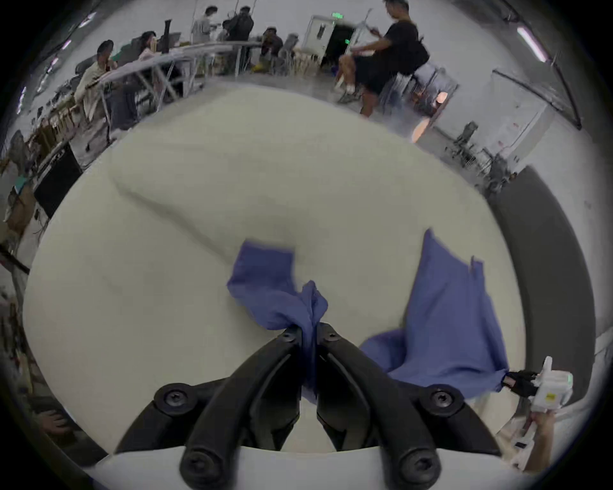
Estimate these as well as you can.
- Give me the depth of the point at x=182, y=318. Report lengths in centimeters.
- 20.4 cm
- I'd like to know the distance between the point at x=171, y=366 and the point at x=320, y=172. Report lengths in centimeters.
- 48.2 cm
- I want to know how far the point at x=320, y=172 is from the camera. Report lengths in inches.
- 16.7 in
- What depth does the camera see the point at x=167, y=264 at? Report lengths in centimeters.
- 23.0 cm
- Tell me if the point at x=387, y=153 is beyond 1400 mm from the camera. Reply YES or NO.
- NO
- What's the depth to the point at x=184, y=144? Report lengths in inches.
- 14.3 in
